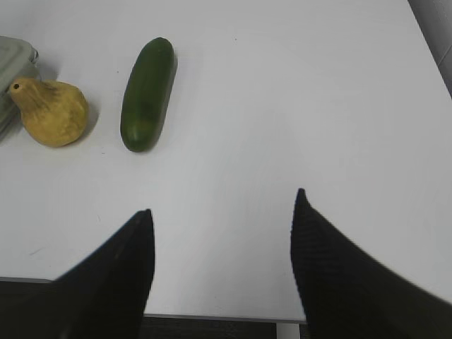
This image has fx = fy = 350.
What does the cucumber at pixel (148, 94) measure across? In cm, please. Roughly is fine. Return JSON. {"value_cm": 6}
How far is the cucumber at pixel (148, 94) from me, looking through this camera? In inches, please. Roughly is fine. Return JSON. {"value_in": 16}
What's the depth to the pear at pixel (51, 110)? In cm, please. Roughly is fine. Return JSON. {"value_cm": 36}
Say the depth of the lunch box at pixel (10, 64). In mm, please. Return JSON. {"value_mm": 394}
